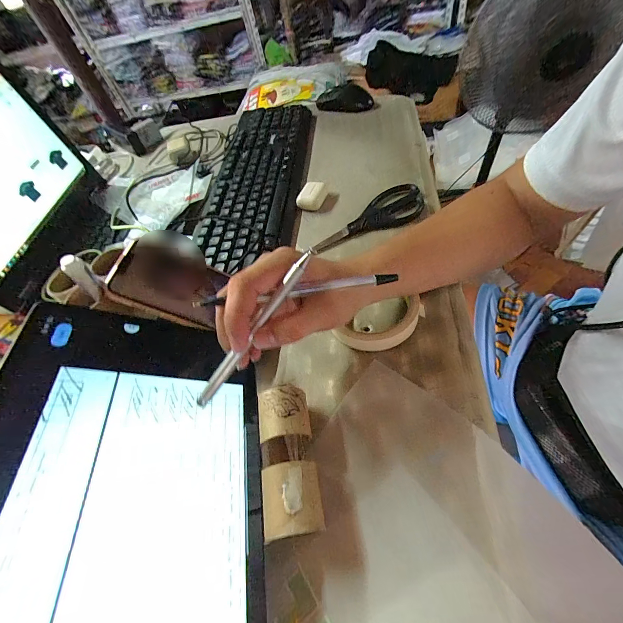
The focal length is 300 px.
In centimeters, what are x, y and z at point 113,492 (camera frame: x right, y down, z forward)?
(-11.7, 10.7, 17.7)

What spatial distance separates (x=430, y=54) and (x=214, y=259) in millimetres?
2383

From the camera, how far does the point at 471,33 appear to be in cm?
184.8

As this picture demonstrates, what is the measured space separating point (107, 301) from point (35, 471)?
14.7 centimetres

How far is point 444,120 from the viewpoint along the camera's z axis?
6.360 ft

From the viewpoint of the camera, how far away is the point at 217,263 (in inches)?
14.96

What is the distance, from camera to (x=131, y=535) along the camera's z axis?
0.561 feet

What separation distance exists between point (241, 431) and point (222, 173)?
0.428 metres

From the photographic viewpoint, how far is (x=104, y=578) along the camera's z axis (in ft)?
0.511

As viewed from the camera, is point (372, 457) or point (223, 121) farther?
point (223, 121)

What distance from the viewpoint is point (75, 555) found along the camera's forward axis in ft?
0.506

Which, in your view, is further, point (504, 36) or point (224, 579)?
point (504, 36)

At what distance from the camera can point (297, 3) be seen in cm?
209.2

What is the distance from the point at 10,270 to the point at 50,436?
39.9cm

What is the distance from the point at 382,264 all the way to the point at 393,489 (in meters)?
0.180

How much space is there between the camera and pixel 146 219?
0.485m

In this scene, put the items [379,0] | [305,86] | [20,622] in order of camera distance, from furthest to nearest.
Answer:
[379,0]
[305,86]
[20,622]

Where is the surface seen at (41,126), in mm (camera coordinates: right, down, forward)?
(-434, -297, 484)

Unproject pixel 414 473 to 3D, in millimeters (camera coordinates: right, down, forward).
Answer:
(79, 125, 232)

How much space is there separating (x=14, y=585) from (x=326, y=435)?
193mm

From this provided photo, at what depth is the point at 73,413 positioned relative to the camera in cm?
18.6

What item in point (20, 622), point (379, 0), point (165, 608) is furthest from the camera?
point (379, 0)

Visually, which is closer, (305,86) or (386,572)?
(386,572)
